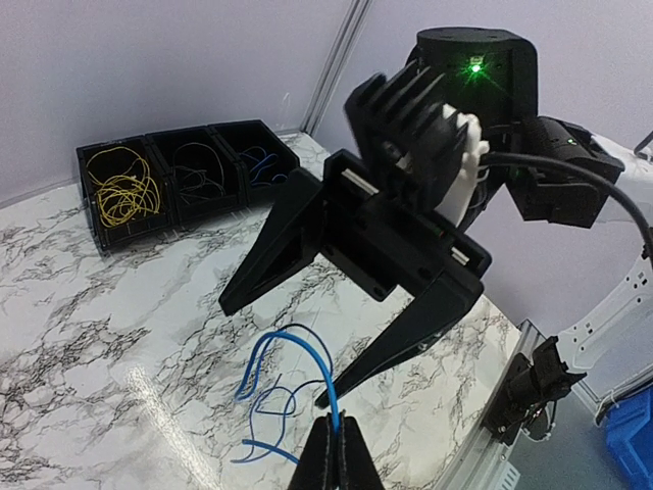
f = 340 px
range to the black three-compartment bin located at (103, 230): 39 centimetres
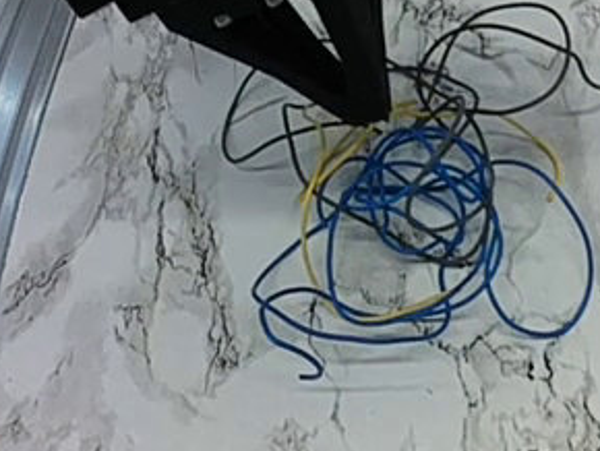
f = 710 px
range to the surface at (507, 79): 30 centimetres
